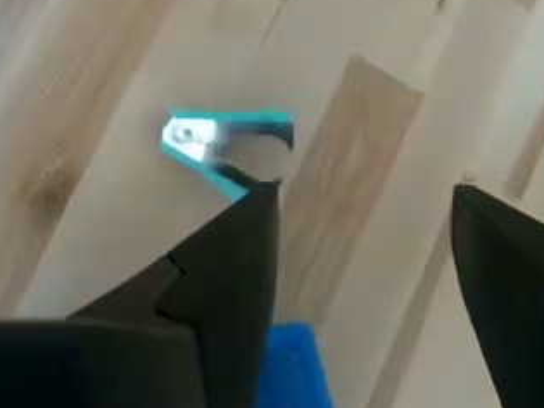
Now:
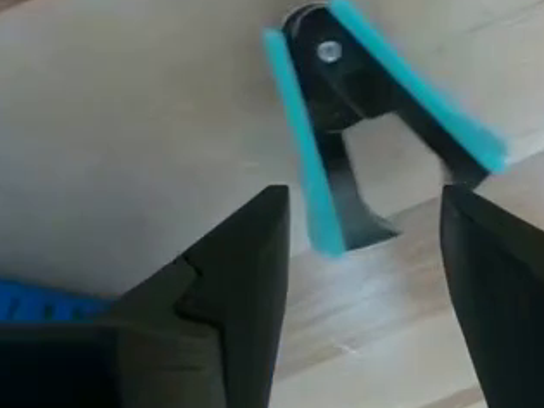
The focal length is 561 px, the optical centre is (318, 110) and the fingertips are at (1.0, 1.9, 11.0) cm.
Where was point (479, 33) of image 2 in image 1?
[249, 71]
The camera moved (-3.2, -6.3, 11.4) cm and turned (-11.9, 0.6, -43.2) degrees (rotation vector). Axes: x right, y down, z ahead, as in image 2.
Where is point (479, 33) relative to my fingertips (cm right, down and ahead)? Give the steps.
Same point in image 1: (249, 71)
Lens distortion: small
Corrected for the turn = (249, 71) rotated by (11.9, -0.6, 43.2) degrees = (331, -80)
Shift in x = 331 - 479 = -148 px
Pixels from centre = 331 - 318 = 13 px
Depth = (focal length × move right - pixels from centre × move ahead) / shift = (561 × (-3.2) - 13 × 11.4) / (-148) = (-1795.2 - 148.2) / (-148) = -1943.4 / (-148) = 13.1 cm
Right of the camera = (x - centre x) × depth / focal length = (479 - 318) × 13.1 / 561 = 3.8 cm
Down from the camera = (y - centre y) × depth / focal length = (33 - 110) × 13.1 / 561 = -1.8 cm
From the fingertips = (right, down, depth) - fingertips = (3.8, -1.8, 13.1) - (1.0, 1.9, 11.0) = (2.8, -3.7, 2.1) cm
Would closing now pinch that exact spot? no
